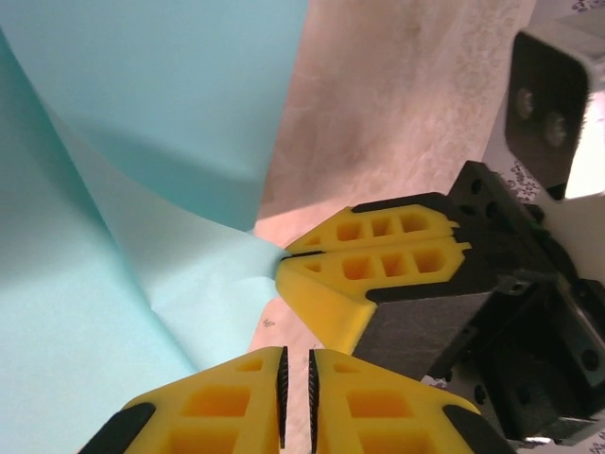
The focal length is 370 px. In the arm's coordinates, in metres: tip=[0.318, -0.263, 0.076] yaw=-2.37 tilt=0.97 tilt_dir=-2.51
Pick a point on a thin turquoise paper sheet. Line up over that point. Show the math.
Thin turquoise paper sheet: pixel (161, 94)
Spot straight below the gripper: (170, 288)
Offset right in the picture ≈ 0.016 m (as if seen from straight overhead; perspective puts the point's pixel left of the landing spot)
Offset up in the picture ≈ 0.055 m
Picture right, in the arm's axes = (cos(yaw), sin(yaw)) = (cos(-2.37), sin(-2.37)) = (-0.717, -0.697)
Picture up, in the arm's axes = (-sin(yaw), cos(yaw)) = (0.697, -0.717)
Move = offset right × picture right + offset up × picture up = 0.016 × (-0.717, -0.697) + 0.055 × (0.697, -0.717) = (0.027, -0.051) m
Goal = tip + move = (0.318, -0.263) + (0.027, -0.051) = (0.345, -0.314) m
Length of the move = √(0.027² + (-0.051)²) = 0.058 m
Already lined up (within 0.02 m)? 0.058 ≥ 0.02, so no
